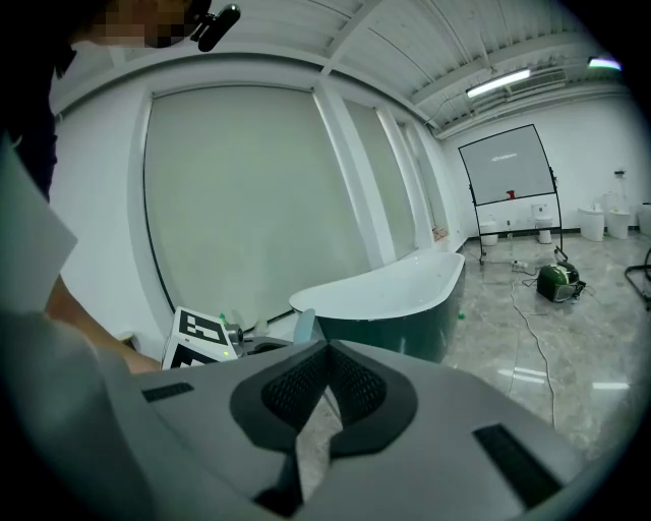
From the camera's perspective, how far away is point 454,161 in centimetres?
258.4

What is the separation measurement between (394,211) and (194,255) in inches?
77.30

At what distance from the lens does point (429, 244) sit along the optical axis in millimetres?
1893

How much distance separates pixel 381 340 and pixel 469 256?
3.02 meters

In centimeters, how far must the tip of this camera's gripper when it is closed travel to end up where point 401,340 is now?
39.0

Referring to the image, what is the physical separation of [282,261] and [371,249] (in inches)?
32.41

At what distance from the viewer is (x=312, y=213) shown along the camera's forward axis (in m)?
1.19

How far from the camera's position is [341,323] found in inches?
15.96

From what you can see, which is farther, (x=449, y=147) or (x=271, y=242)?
(x=449, y=147)

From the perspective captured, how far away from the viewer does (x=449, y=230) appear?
2277 millimetres

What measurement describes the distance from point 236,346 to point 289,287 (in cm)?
94.6

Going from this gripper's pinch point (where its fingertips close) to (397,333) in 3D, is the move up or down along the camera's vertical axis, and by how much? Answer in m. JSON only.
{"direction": "down", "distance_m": 0.141}

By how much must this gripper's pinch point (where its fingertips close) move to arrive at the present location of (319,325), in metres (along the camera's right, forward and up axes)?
(-0.015, 0.335, -0.137)

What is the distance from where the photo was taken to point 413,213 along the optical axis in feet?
6.26

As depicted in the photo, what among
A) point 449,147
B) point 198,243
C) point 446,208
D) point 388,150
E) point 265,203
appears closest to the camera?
point 198,243

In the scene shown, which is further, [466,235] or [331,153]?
[466,235]

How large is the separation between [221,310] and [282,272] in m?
0.49

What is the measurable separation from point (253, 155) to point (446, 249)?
2.84 m

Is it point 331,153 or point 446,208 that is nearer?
point 331,153

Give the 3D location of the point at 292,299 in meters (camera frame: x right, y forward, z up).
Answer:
(-0.158, 0.677, -0.172)

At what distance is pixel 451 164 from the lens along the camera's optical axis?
8.754ft

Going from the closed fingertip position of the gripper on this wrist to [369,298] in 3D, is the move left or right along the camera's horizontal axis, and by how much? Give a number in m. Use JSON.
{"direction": "right", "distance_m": 0.327}

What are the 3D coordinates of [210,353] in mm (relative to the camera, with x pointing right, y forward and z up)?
(-109, 109, -85)

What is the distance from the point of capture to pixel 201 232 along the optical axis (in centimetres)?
80.0

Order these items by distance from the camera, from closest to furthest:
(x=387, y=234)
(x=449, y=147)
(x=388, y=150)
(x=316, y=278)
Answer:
(x=316, y=278) < (x=387, y=234) < (x=388, y=150) < (x=449, y=147)

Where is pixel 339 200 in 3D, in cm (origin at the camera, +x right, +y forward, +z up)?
(10.8, 131.4, 54.6)

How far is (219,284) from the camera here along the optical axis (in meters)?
0.85
